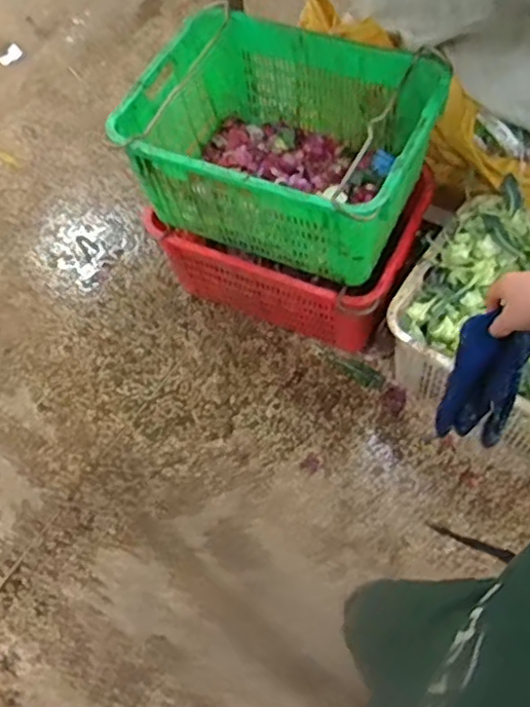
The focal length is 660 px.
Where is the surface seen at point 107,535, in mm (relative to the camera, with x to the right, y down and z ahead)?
(-355, 410, 1490)

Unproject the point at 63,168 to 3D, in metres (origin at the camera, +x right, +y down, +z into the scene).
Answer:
(-0.604, -0.555, 1.993)

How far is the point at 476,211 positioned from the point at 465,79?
1.087 ft

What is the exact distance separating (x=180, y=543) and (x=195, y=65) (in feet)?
3.440

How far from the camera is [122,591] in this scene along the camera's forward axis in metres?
1.440

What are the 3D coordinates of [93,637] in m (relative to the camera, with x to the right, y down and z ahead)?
(-0.361, 0.600, 1.397)

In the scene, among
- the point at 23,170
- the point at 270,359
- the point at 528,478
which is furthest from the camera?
the point at 23,170

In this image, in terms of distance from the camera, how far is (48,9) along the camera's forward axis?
2.314m

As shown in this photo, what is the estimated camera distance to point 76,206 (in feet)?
6.322

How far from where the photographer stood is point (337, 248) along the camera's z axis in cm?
128.5

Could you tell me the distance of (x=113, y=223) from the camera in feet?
6.141

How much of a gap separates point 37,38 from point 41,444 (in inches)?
58.47

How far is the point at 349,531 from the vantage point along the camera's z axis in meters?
1.452

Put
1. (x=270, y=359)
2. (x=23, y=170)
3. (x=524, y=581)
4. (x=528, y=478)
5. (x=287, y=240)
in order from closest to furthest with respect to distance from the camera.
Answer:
(x=524, y=581)
(x=287, y=240)
(x=528, y=478)
(x=270, y=359)
(x=23, y=170)

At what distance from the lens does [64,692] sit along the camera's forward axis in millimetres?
1344

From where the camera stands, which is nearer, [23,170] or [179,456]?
[179,456]

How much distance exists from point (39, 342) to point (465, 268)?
1068 mm

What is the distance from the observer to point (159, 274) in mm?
1805

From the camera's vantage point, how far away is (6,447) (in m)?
1.595

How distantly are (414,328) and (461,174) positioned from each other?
48.8 cm

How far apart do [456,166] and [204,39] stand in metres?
0.665

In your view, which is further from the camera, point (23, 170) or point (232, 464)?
point (23, 170)

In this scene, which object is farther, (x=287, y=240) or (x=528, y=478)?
(x=528, y=478)
